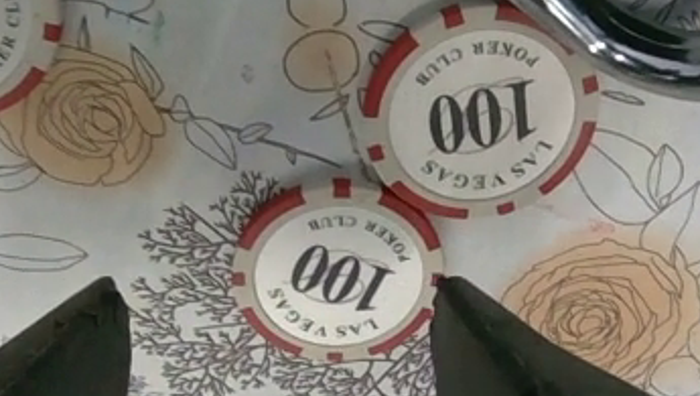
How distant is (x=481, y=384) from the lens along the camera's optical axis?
112 mm

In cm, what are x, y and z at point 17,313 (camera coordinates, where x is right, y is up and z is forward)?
(-6.6, -2.3, 17.0)

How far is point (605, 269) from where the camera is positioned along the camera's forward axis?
17.3cm

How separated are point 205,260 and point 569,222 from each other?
0.225ft

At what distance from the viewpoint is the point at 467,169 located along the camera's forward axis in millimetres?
160

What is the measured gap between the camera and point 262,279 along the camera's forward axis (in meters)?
0.167

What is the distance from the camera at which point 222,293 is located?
17.1 centimetres

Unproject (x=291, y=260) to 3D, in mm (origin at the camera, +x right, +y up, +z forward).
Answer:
(-11, -12, 166)

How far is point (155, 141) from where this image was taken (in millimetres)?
153

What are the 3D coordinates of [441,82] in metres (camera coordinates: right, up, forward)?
(0.015, 0.020, 0.150)

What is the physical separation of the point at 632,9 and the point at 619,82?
0.012 m

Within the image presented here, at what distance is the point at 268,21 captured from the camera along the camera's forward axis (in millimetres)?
144

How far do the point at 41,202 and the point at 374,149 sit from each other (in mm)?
62

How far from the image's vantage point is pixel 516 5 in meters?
0.141

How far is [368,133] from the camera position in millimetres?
154

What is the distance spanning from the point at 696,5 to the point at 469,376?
0.244ft

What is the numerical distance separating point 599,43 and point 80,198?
9.3 centimetres

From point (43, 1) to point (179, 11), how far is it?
2.2cm
